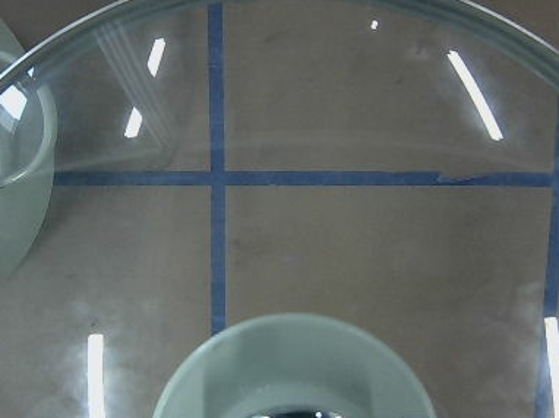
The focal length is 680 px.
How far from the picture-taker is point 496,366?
1.546ft

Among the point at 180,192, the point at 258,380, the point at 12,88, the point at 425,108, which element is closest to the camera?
the point at 258,380

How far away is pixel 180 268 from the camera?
460mm

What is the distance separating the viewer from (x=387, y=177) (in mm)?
469

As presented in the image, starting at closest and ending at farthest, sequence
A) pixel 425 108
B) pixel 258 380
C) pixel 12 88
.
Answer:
pixel 258 380 → pixel 12 88 → pixel 425 108

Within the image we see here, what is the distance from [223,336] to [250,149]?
0.892 ft

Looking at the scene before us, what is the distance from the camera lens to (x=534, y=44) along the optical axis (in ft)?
0.648

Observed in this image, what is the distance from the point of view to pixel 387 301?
482 millimetres

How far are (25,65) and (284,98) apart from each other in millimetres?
218

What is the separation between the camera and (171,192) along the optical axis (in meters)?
0.456

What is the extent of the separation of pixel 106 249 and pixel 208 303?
8.5 centimetres

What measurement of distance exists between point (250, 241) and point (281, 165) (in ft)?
0.199

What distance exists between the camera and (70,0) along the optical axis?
448mm

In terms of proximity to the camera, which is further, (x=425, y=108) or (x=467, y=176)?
(x=467, y=176)

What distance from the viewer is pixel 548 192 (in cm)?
46.0

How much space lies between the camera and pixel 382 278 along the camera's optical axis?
48.2 centimetres

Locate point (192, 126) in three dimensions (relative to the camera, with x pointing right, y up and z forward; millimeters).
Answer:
(-51, 49, 397)

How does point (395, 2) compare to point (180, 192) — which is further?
point (180, 192)

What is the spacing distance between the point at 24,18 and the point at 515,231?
366mm

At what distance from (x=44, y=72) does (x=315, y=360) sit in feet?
0.386

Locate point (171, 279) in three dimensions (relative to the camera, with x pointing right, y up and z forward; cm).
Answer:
(-7.2, -4.8, 45.3)

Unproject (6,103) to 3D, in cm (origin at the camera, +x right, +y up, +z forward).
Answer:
(-8.1, 3.2, 19.7)

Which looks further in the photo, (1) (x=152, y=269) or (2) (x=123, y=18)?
(1) (x=152, y=269)
